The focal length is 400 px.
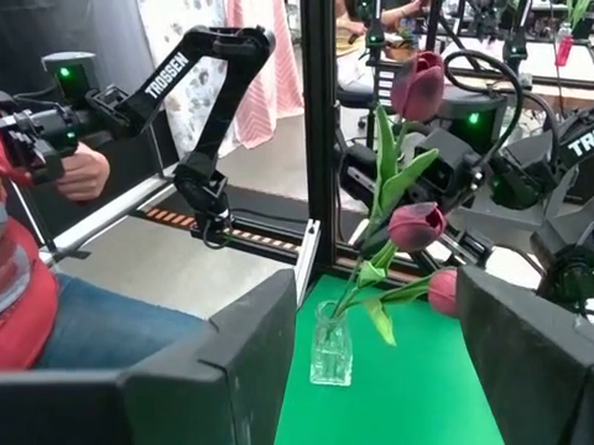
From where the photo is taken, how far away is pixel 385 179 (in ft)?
1.09

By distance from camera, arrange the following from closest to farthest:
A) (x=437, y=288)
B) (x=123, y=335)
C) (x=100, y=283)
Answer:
1. (x=437, y=288)
2. (x=123, y=335)
3. (x=100, y=283)

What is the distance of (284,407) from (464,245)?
0.30 m

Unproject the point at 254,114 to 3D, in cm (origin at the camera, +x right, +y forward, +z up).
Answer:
(-33.7, 327.3, 87.9)

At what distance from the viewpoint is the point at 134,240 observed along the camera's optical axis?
2.24 metres

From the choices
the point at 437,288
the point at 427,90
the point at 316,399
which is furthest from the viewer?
the point at 316,399

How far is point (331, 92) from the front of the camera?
52.5 cm

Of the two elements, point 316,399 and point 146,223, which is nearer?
point 316,399

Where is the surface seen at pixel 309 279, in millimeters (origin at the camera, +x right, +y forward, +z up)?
(24, 684, -97)

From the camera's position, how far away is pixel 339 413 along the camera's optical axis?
48.5 centimetres

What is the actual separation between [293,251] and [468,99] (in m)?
0.43

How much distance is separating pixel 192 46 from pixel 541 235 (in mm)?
584

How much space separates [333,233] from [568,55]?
206.7cm

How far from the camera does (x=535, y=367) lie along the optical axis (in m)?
0.07

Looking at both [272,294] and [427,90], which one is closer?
[272,294]

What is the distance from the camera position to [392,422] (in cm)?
47.0

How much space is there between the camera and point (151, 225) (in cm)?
236.4

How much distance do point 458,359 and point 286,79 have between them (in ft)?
11.42

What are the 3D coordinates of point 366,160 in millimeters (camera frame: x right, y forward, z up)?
(75, 420, 67)

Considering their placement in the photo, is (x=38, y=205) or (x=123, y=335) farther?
(x=38, y=205)

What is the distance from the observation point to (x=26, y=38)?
1866 mm

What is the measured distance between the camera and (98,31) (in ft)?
7.05
